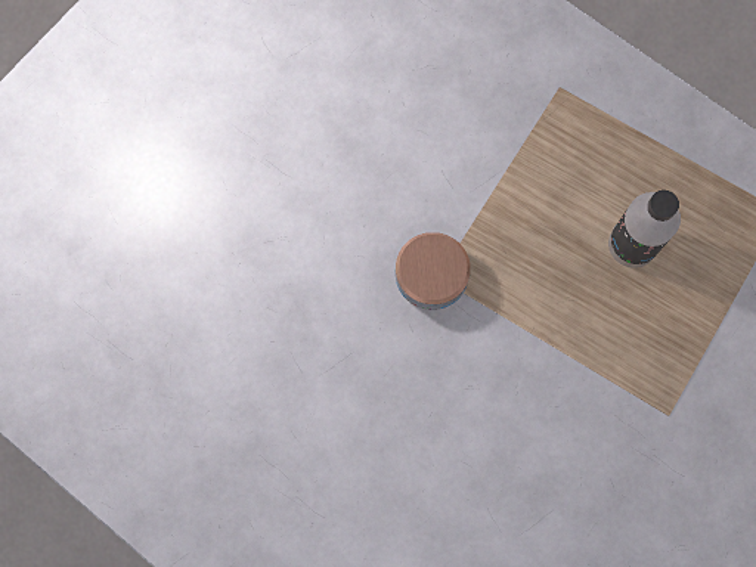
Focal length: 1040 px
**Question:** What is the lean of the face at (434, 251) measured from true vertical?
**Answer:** 90°

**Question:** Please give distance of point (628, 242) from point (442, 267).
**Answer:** 20.7 cm

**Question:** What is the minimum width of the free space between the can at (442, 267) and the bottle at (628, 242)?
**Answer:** 16.7 cm

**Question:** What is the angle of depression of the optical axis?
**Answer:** 75°

